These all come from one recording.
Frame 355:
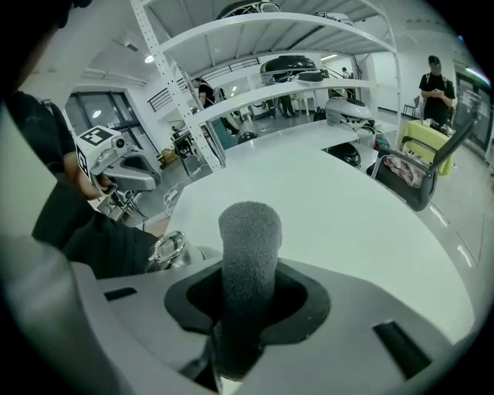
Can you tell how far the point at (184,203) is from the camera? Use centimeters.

Roughly 42.5 centimetres from the viewpoint.

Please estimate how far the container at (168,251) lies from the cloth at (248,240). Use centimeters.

Around 6.7 centimetres, point to point.

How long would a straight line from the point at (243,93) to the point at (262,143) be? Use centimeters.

Somewhere around 53.5 centimetres.

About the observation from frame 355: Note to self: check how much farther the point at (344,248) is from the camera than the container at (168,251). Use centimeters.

Looks like 6.8 centimetres.

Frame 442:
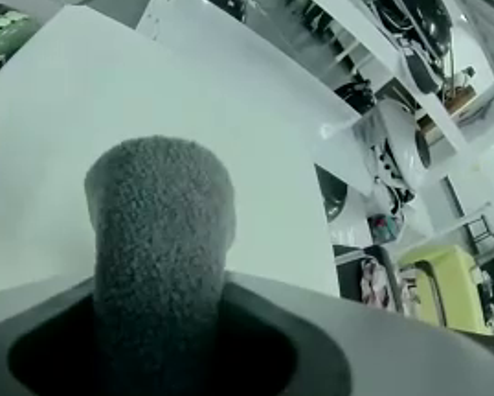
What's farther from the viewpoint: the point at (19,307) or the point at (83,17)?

The point at (83,17).

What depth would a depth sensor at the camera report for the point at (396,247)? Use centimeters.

Looks like 193.0 centimetres.

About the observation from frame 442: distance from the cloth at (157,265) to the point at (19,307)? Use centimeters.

It's about 4.1 centimetres.

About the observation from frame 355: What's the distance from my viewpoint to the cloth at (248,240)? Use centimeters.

Its depth is about 7.0 centimetres.

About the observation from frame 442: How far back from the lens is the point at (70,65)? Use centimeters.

It's about 30.9 centimetres away.

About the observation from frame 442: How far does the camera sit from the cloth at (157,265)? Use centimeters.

Roughly 6.9 centimetres.

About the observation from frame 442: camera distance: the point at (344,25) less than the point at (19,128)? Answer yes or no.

no

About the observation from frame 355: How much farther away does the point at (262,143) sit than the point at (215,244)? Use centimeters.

Approximately 70.7 centimetres.

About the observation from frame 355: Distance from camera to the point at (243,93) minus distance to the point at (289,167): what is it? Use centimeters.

Roughly 7.1 centimetres farther from the camera.

